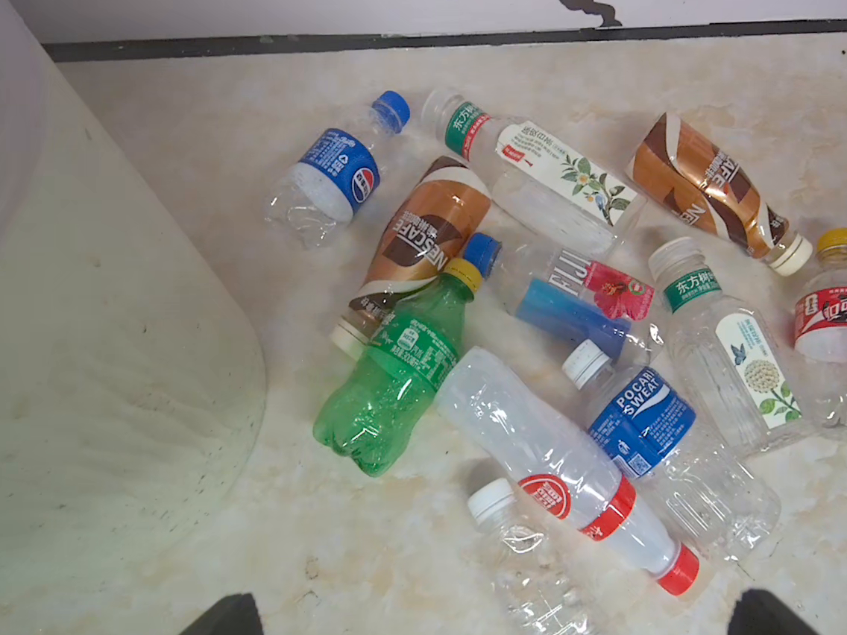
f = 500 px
- If the frosted white bottle near (734, 377) were moved to the other side of the green bottle near (371, 411), which way would it travel in the picture, right or left?
A) left B) right
- A
- If someone who confuses left with right were asked to point at the object on the left here, which would they point at, the frosted white bottle near (734, 377) or the green bottle near (371, 411)?
A) the green bottle B) the frosted white bottle
- B
